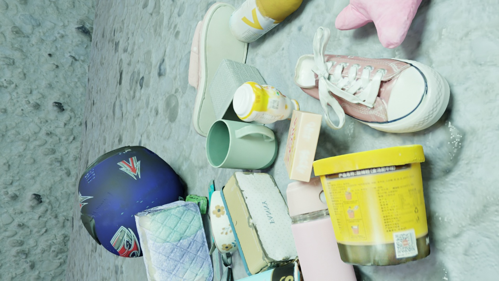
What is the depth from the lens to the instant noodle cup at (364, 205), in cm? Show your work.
Opposite edges: (369, 150), (369, 266)
Real size parallel to the image plane ≈ 12.8 cm
Apparent size = 266 - 150 = 116 px
Focal length ≈ 360 px
Distance from the camera = focal length × real size / apparent size = 360 × 12.8 / 116 = 39.7 cm
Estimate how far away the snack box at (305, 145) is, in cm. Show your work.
Opposite edges: (307, 112), (294, 180)
Real size parallel to the image plane ≈ 9.8 cm
Apparent size = √((307 - 294)² + (180 - 112)²) = 69 px
Distance from the camera = focal length × real size / apparent size = 360 × 9.8 / 69 = 51.1 cm
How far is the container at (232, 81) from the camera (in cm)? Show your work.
Opposite edges: (250, 65), (216, 119)
Real size parallel to the image plane ≈ 12.0 cm
Apparent size = √((250 - 216)² + (119 - 65)²) = 64 px
Distance from the camera = focal length × real size / apparent size = 360 × 12.0 / 64 = 67.5 cm
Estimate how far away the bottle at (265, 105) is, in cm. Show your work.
Opposite edges: (233, 94), (299, 109)
Real size parallel to the image plane ≈ 10.8 cm
Apparent size = √((299 - 233)² + (109 - 94)²) = 68 px
Distance from the camera = focal length × real size / apparent size = 360 × 10.8 / 68 = 57.2 cm
